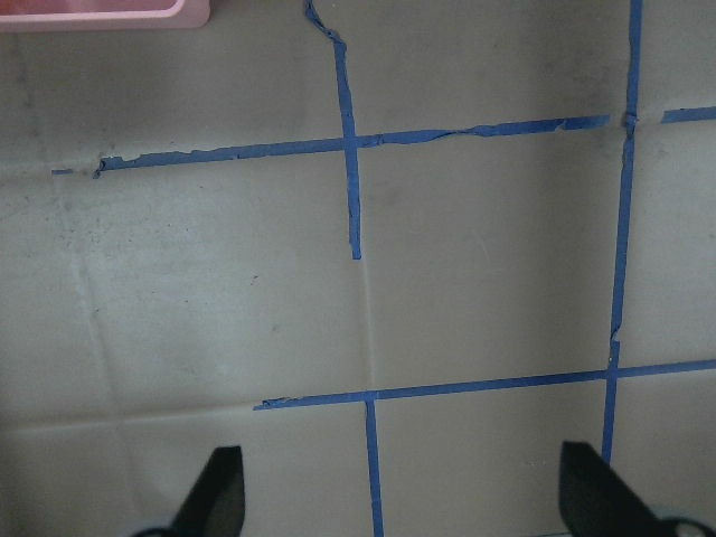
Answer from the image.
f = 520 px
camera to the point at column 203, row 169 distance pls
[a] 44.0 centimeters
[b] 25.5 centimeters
[a] 44.0 centimeters
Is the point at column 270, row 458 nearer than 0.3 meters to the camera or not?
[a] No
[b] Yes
[a] No
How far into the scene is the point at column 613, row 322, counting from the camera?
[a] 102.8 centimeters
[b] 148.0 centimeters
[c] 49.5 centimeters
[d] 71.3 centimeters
[c] 49.5 centimeters
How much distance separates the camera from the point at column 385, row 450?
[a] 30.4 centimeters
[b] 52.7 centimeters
[b] 52.7 centimeters
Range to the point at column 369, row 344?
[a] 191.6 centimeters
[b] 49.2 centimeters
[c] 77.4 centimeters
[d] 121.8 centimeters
[b] 49.2 centimeters
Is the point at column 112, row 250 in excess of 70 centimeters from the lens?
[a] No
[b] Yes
[a] No
